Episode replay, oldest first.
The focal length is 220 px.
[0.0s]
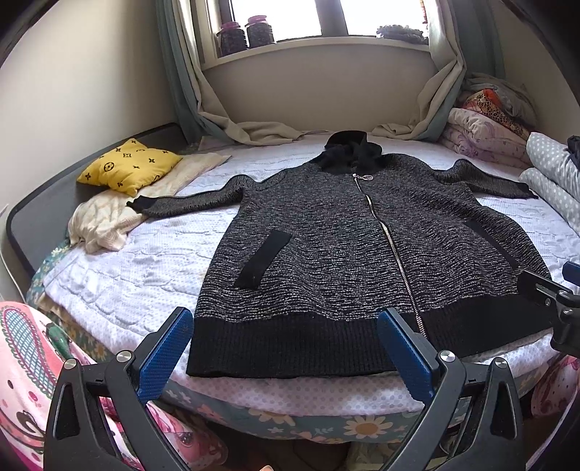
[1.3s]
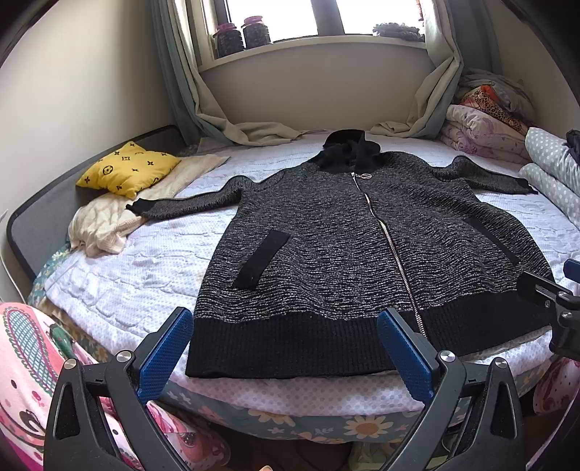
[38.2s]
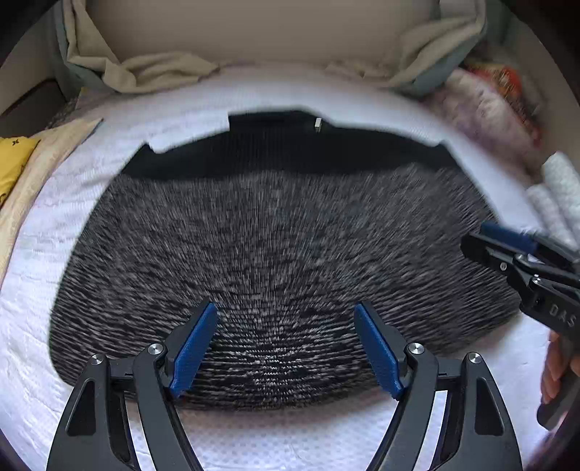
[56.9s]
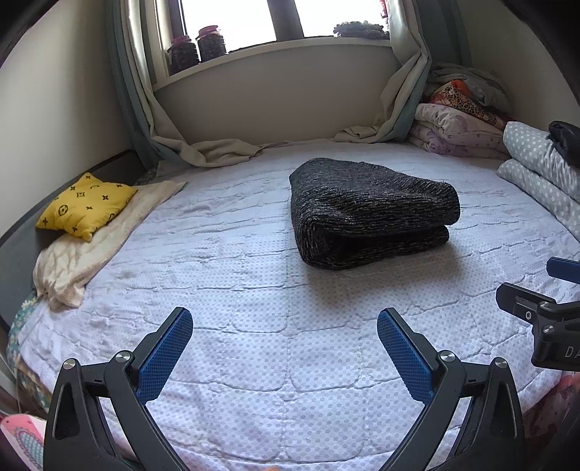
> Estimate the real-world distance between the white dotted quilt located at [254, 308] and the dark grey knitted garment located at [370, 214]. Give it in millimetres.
About 189 millimetres.
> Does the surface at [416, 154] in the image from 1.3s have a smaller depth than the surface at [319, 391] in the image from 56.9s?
No.
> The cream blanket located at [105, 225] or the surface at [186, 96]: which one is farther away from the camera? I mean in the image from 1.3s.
The surface at [186, 96].
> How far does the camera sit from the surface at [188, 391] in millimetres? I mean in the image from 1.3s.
About 173 millimetres.
